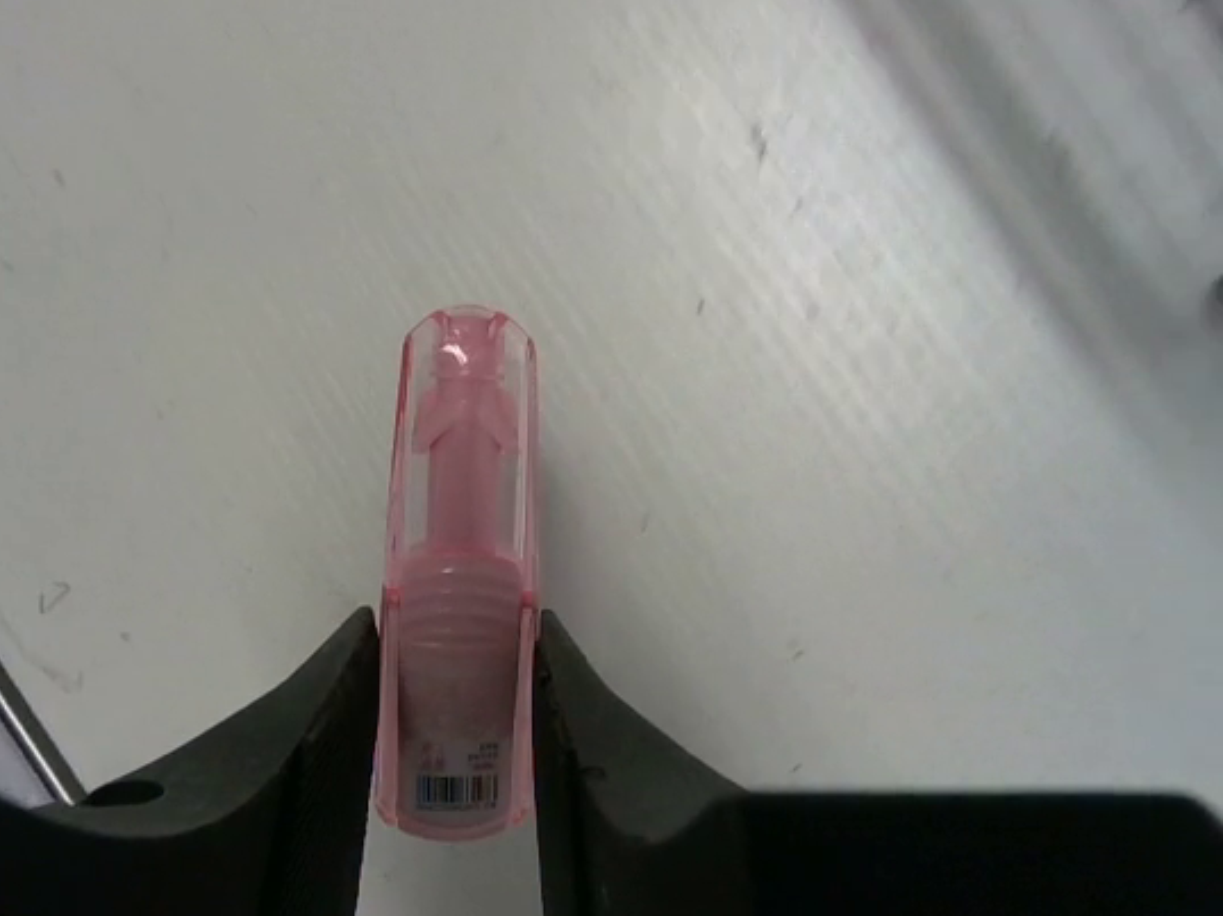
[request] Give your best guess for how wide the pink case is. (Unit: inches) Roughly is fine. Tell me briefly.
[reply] It measures about 1 inch.
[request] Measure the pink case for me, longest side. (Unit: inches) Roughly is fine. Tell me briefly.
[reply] It measures roughly 3 inches.
